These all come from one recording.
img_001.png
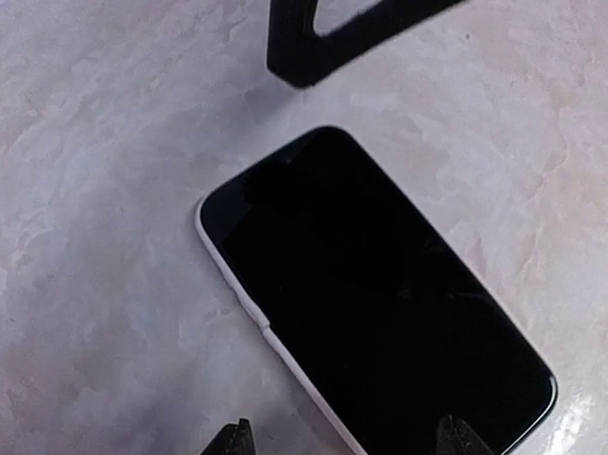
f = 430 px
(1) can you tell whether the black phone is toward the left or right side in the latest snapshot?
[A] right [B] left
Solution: [A] right
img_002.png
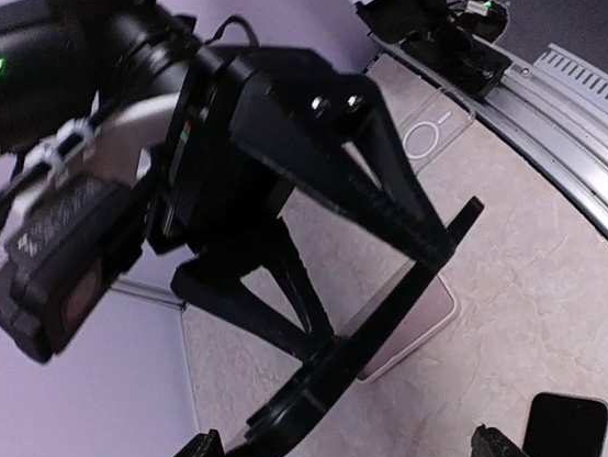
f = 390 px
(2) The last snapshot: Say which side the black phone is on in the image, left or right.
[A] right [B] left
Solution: [A] right
